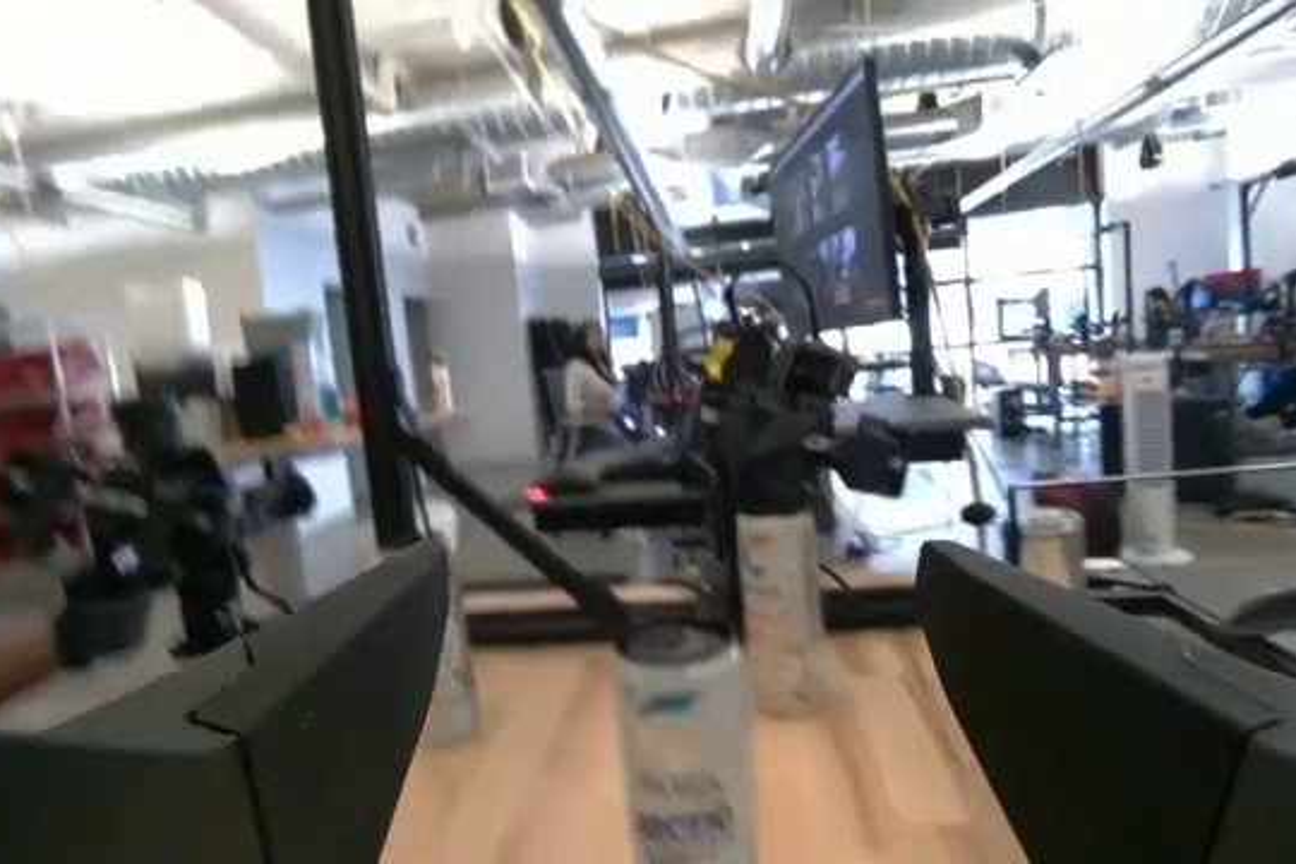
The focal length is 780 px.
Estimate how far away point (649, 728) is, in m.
0.325
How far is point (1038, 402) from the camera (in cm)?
478.0
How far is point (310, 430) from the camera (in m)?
2.326
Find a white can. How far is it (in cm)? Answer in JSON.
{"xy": [685, 711], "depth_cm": 32.0}
